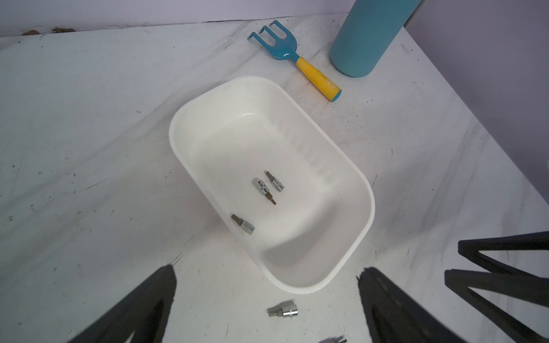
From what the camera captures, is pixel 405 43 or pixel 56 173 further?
pixel 405 43

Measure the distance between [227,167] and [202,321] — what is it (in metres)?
0.174

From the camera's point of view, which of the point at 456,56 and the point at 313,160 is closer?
the point at 313,160

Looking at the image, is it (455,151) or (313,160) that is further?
(455,151)

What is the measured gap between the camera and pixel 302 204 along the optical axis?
11.06 inches

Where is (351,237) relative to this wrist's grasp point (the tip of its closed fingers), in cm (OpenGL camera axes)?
(9.3, -2.3, -12.5)

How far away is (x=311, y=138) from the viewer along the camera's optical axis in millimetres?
274

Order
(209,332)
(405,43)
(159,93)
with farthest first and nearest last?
(405,43) → (159,93) → (209,332)

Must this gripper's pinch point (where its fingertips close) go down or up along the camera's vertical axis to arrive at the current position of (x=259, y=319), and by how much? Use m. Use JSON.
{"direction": "down", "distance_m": 0.113}

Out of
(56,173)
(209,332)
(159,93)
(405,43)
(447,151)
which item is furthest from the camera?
(405,43)

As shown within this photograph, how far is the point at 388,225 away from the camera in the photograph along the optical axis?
11.70 inches

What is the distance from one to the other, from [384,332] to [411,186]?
323 mm

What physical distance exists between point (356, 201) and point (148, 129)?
1.015 feet

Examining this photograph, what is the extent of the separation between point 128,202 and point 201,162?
100 mm

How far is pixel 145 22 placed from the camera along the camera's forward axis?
35.2cm

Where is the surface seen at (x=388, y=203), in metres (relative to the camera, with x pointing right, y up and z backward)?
(0.192, -0.052, -0.313)

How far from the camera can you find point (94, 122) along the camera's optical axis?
0.896 feet

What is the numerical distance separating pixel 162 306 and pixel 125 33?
0.434m

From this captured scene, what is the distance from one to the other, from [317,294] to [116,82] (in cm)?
41.2

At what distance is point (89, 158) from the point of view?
254 mm

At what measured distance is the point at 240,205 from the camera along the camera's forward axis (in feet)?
0.865

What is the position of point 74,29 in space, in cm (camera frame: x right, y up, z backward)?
(-33.2, 22.3, -32.7)

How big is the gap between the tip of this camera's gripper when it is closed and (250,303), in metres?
0.166

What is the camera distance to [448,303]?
269mm

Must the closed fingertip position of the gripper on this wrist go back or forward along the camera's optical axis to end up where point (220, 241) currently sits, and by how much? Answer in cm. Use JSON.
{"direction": "forward", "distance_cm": 15.1}

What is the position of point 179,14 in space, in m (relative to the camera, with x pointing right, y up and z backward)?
(-0.169, 0.269, -0.359)

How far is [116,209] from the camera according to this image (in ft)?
0.780
